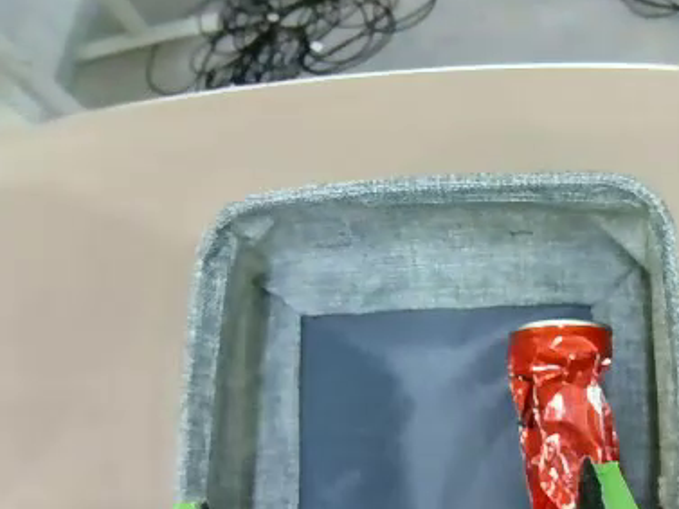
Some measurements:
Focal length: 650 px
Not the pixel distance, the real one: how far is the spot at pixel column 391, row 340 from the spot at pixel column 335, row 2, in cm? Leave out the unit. 133.3
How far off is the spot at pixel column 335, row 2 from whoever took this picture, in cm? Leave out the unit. 150.9
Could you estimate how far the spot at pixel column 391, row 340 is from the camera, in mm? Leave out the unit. 351
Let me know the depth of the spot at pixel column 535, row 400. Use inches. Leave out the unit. 11.2
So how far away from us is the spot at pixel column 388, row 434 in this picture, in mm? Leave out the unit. 336
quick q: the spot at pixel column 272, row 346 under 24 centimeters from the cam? no
